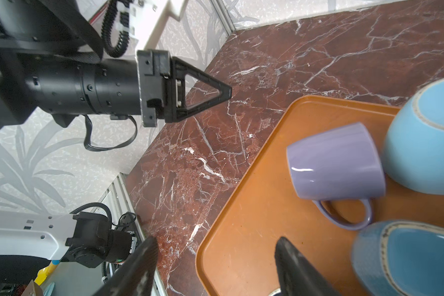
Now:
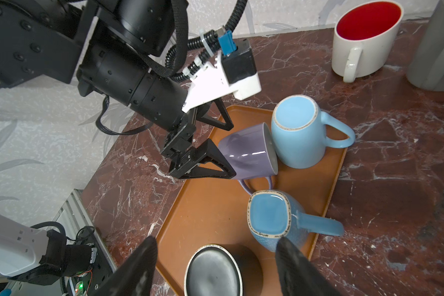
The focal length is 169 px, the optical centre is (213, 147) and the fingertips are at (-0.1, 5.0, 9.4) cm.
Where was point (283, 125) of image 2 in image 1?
[436, 122]
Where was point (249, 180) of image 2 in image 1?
[329, 202]
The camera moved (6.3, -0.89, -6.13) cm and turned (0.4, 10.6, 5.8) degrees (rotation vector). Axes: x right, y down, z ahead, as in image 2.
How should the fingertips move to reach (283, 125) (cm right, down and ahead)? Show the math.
In image 1: (436, 122)
Lens distortion: small
Corrected for the turn = (436, 122) rotated by (-0.4, -10.6, -5.8) degrees = (364, 111)
Shift in x = 364 - 283 = 81 px
Pixels from centre = 364 - 213 = 151 px
Depth = (focal length · move right - pixels from centre · move ahead) / shift = (169 · 6.3 - 151 · (-6.13)) / 81 = (1064.7 - (-925.63)) / 81 = 1990.33 / 81 = 24.6 cm
Right of the camera = (x - centre x) · depth / focal length = (283 - 213) · 24.6 / 169 = 10.2 cm
Down from the camera = (y - centre y) · depth / focal length = (125 - 147) · 24.6 / 169 = -3.2 cm
Offset = (right, down, depth) - fingertips = (10.2, -3.2, 24.6) - (-0.1, 5.0, 9.4) = (10.3, -8.2, 15.2) cm
Between the fingers? no
